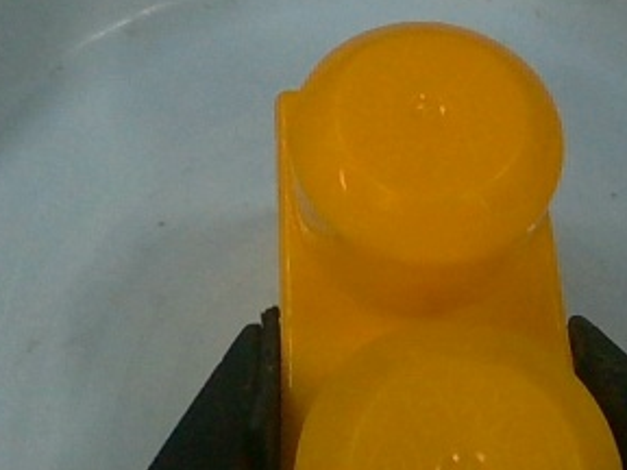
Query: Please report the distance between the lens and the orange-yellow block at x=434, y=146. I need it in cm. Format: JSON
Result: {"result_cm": 7.9}
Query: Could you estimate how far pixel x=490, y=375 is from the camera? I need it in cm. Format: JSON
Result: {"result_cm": 7.2}
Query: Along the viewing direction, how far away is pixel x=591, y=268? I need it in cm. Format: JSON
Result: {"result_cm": 13.7}
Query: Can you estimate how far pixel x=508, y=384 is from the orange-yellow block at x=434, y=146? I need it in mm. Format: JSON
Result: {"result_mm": 22}
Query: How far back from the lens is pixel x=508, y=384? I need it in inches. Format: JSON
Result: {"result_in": 2.8}
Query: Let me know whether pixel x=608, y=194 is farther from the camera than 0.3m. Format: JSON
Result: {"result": false}
